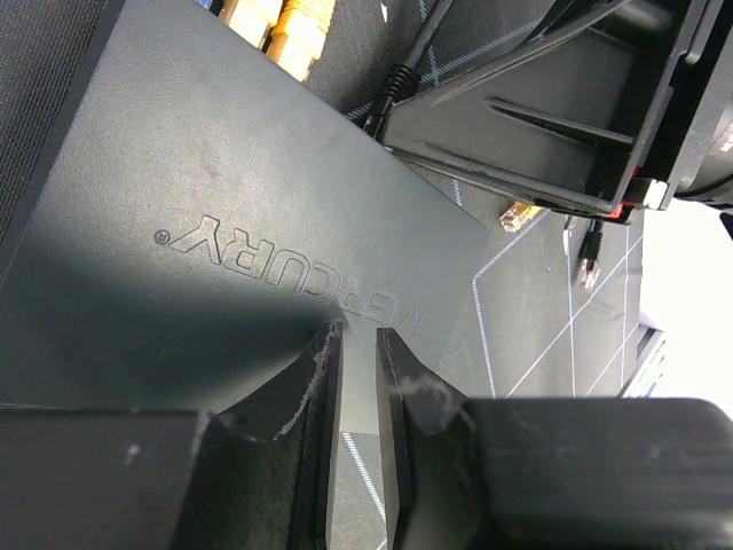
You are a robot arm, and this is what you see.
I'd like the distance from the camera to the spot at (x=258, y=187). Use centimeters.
12.1 centimeters

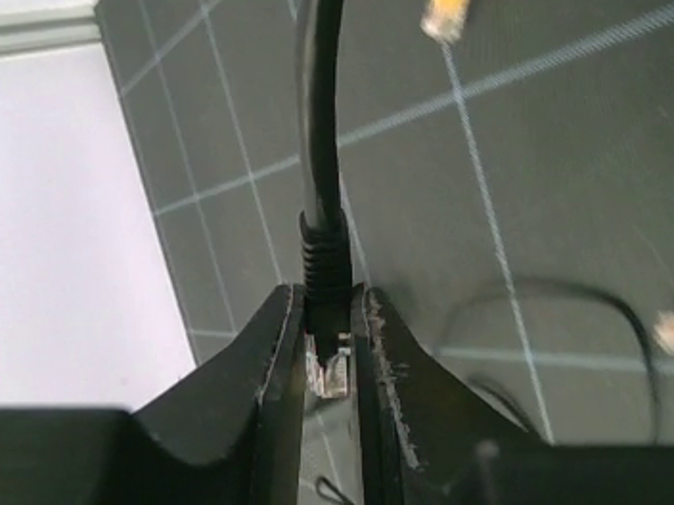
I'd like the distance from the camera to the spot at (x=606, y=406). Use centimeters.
27.3 centimeters

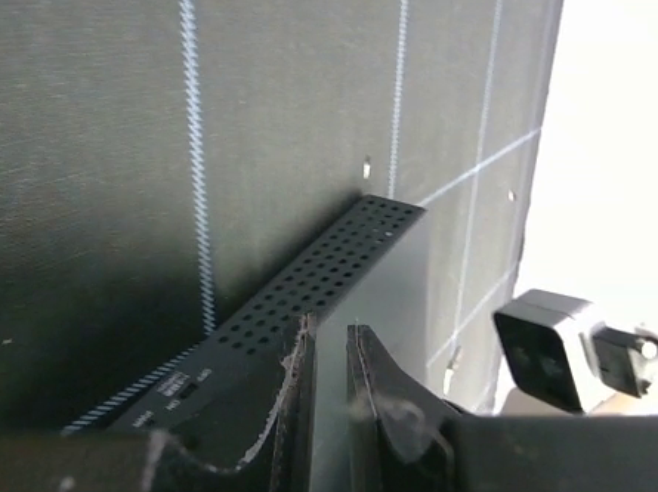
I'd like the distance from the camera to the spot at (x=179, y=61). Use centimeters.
12.9 centimeters

